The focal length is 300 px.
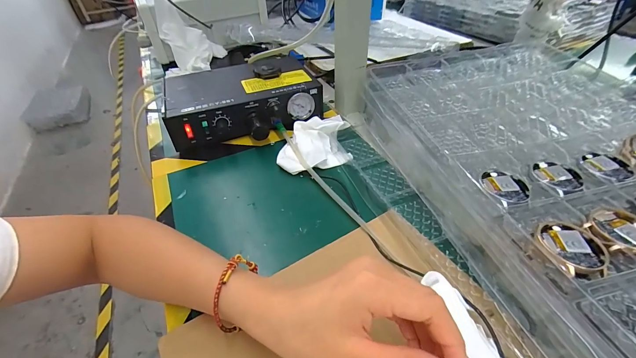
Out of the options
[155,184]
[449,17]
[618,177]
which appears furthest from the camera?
[449,17]

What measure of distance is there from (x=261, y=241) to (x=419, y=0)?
3.053 ft

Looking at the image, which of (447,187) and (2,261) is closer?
(2,261)

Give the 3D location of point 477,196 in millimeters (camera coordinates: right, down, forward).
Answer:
(147, 16, 272)

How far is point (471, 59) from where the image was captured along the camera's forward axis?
479 millimetres

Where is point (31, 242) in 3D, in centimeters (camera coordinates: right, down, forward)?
(-24.0, 5.3, 24.7)

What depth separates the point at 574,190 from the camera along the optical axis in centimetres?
26.8

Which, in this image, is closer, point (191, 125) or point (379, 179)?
point (379, 179)

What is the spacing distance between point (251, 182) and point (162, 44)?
0.49 meters

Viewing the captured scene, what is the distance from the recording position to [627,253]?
8.58 inches

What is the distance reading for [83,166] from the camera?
5.547 ft

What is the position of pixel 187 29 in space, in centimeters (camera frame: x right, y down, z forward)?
(-29.5, -33.8, 66.7)

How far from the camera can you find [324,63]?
623 millimetres

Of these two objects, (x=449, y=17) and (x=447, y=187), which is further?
(x=449, y=17)

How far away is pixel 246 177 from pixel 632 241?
385 millimetres

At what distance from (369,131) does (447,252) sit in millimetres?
221

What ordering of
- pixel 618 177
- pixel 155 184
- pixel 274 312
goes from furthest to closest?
1. pixel 155 184
2. pixel 618 177
3. pixel 274 312

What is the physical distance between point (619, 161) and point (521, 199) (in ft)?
0.43

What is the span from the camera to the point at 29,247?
247 mm

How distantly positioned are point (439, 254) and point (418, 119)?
161mm

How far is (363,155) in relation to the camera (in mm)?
422

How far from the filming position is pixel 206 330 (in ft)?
0.82

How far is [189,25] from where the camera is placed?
65.0 cm
